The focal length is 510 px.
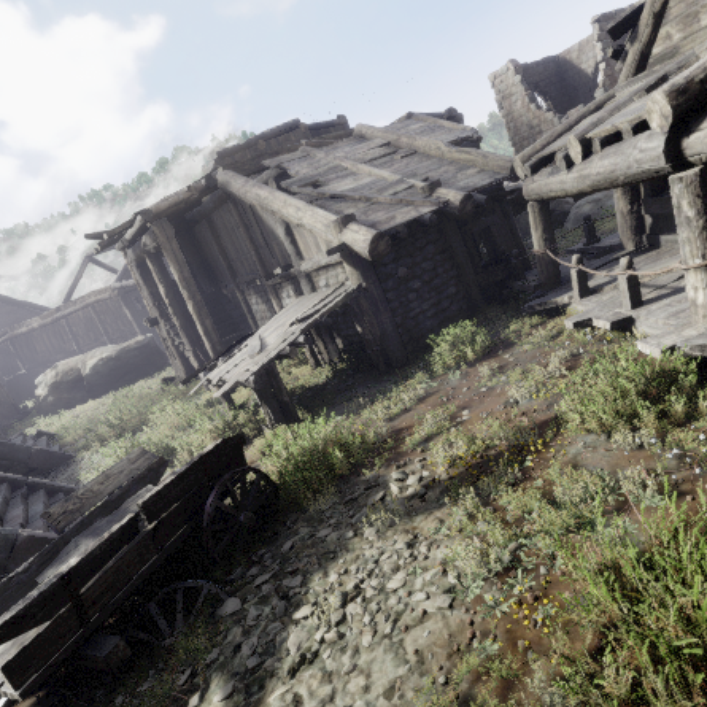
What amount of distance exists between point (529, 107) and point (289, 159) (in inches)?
732

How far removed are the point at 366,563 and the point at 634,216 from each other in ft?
28.9

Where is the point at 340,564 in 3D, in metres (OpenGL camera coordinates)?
(-0.10, -2.04, -5.06)

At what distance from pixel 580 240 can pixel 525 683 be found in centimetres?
1470

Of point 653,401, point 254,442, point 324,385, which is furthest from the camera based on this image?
point 324,385

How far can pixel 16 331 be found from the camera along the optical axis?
121 ft

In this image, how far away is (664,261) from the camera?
802 centimetres

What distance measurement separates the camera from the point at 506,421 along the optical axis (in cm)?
598

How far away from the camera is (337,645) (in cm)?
410

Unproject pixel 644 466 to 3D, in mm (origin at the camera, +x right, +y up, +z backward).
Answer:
(2577, -987, -4352)

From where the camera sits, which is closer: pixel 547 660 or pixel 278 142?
pixel 547 660

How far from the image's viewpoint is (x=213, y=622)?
5.09 meters

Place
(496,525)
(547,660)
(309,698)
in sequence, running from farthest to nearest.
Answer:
(496,525), (309,698), (547,660)

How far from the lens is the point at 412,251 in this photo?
36.1 ft

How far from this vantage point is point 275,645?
4412 millimetres

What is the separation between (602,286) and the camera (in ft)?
27.8

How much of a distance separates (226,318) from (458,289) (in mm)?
9965

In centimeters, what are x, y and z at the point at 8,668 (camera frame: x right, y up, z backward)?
(-266, -244, -429)

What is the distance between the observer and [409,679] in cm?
353

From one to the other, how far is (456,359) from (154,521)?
5517mm

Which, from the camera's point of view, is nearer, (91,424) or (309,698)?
(309,698)

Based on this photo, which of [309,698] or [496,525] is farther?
[496,525]

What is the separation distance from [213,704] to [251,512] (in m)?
2.18
